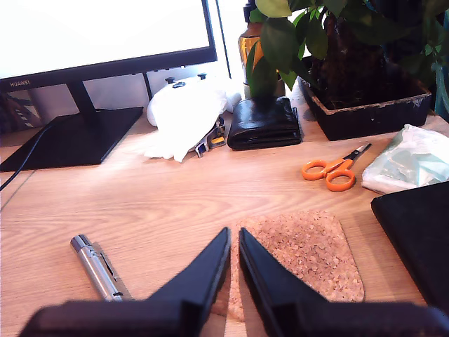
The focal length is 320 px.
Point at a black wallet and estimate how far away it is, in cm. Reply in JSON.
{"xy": [265, 123], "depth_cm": 42.9}
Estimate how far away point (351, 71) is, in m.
0.44
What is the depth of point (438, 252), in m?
0.22
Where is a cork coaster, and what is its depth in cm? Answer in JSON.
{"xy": [302, 256], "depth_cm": 26.6}
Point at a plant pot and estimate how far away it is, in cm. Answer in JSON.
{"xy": [367, 108], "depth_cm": 38.9}
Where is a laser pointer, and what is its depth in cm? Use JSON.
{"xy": [98, 268], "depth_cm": 27.3}
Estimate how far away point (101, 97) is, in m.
0.61
